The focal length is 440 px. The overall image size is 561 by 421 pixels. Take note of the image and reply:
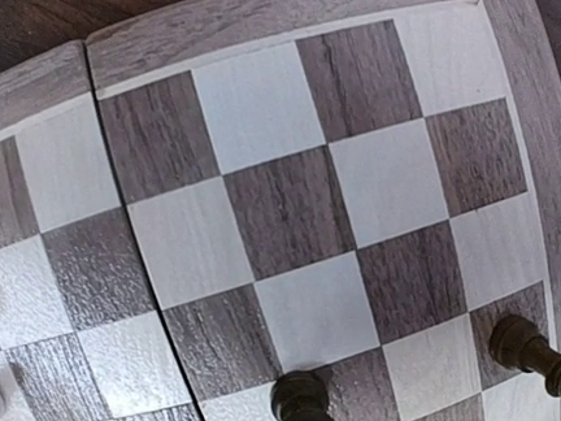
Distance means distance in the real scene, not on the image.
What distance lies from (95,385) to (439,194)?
0.390ft

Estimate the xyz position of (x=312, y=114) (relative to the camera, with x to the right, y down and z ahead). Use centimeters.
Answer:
(0.9, -2.6, 11.9)

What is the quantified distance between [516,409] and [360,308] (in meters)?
0.075

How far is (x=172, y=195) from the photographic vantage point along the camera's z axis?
0.387 ft

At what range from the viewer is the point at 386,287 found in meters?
0.124

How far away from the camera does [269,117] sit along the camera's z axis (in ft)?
0.388

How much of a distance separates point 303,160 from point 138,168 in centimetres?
4.5

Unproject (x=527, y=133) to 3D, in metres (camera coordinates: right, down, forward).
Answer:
(0.078, -0.025, 0.123)

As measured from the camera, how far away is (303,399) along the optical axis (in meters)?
0.110

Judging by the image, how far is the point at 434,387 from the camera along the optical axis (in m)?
0.127

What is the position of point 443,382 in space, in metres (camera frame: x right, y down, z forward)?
(0.052, 0.055, 0.127)

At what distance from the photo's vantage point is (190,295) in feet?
0.394

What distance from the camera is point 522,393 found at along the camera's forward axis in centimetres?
13.0

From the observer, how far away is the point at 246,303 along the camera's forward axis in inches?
4.77

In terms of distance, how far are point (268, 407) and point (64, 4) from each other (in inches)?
6.07

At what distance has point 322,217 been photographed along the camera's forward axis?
12.1cm

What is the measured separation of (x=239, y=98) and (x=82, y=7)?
0.076 meters

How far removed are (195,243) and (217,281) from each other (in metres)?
0.012
